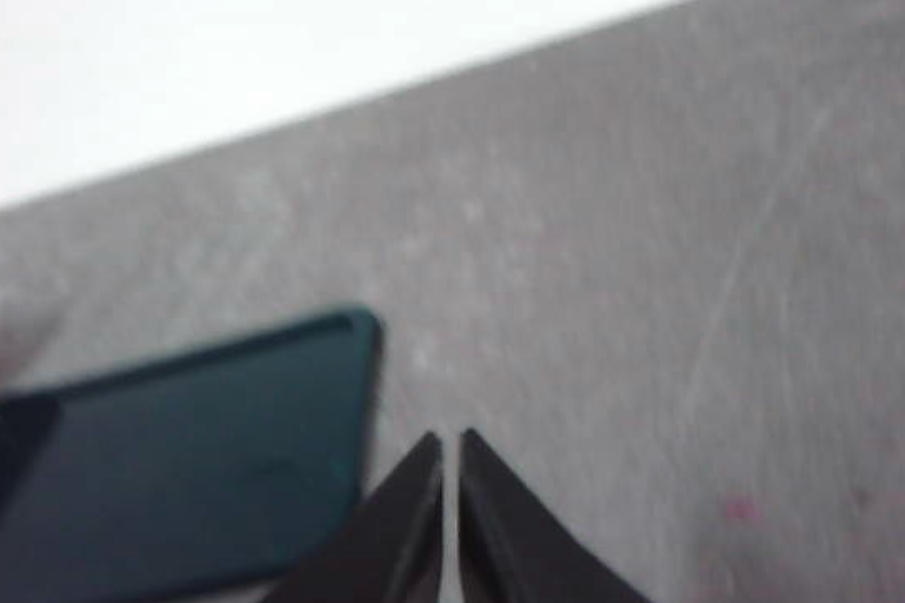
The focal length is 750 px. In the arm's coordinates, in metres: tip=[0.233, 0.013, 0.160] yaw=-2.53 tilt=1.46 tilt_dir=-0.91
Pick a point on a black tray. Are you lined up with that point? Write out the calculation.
Black tray: at (149, 478)
Spot straight below the gripper: below the image
Error right in the image ≈ -0.192 m
Error up in the image ≈ 0.172 m
Image right, in the arm's axes = (cos(yaw), sin(yaw)) = (cos(-2.53), sin(-2.53)) = (-0.819, -0.574)
Image up, in the arm's axes = (-sin(yaw), cos(yaw)) = (0.574, -0.819)
Move = error right · image right + error up · image up = -0.192 · (-0.819, -0.574) + 0.172 · (0.574, -0.819) = (0.256, -0.031) m
New position = tip + move = (0.233, 0.013) + (0.256, -0.031) = (0.489, -0.018) m
Distance to move = √(0.256² + (-0.031)²) = 0.258 m
Lined up (within 0.02 m)? 0.258 ≥ 0.02, so no
